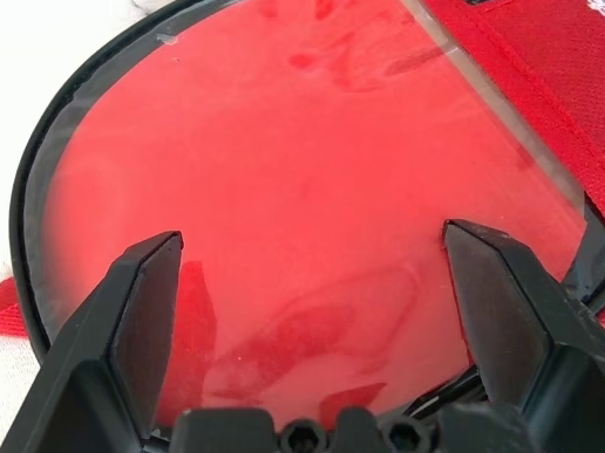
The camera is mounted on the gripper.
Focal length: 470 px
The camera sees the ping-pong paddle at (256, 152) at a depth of 6.0 inches.
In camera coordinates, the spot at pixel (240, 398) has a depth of 4.8 inches.
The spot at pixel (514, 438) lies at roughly 2.3 inches from the camera.
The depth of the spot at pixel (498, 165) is 5.4 inches.
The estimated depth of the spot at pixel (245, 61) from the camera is 6.7 inches.
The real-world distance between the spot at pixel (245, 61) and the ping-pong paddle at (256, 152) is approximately 1.6 inches.
